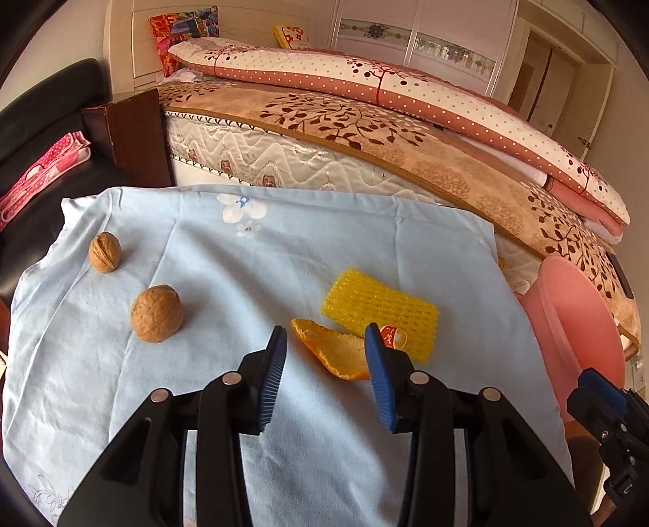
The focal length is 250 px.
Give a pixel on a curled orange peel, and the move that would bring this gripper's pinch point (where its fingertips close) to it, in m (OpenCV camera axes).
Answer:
(337, 353), offset (0.007, 0.017, 0.015)

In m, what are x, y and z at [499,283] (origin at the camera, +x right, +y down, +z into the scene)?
(0.180, 0.017, 0.212)

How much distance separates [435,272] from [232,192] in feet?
0.684

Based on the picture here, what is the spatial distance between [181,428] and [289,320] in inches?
4.29

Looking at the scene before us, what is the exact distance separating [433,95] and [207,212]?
0.588 m

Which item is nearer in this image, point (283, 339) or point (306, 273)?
point (283, 339)

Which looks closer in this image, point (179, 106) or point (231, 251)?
point (231, 251)

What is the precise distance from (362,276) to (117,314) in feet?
0.634

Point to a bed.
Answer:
[365, 122]

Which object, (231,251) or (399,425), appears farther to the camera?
(231,251)

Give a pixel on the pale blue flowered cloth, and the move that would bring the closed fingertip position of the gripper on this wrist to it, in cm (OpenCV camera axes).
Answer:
[284,260], offset (-3.2, -4.1, 6.7)

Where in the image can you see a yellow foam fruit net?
(381, 308)

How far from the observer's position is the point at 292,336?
154 millimetres

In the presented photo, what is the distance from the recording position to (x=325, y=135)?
0.421m

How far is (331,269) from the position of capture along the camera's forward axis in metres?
0.201

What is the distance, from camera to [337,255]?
0.211 meters

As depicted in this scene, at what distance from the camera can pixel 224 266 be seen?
181 mm

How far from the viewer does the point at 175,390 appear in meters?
0.118

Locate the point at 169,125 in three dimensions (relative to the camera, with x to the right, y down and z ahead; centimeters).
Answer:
(-50.1, -45.6, 58.9)

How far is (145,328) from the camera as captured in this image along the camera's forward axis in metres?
0.116

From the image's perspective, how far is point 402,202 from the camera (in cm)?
26.1
